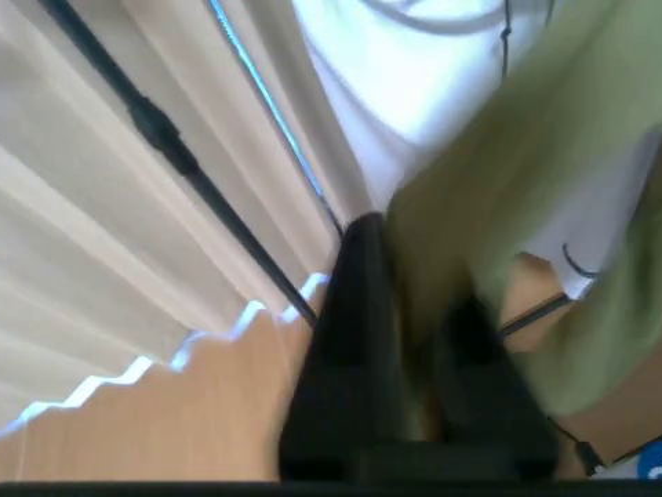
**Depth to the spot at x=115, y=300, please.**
989 millimeters

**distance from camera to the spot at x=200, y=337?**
1211 millimeters

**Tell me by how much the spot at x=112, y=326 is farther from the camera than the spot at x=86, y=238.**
227 millimeters

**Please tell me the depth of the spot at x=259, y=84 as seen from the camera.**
734 millimeters

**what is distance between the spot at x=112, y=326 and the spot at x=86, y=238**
308 millimeters

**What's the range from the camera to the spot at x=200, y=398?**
1181 millimeters

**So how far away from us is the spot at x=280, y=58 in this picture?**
719 millimeters

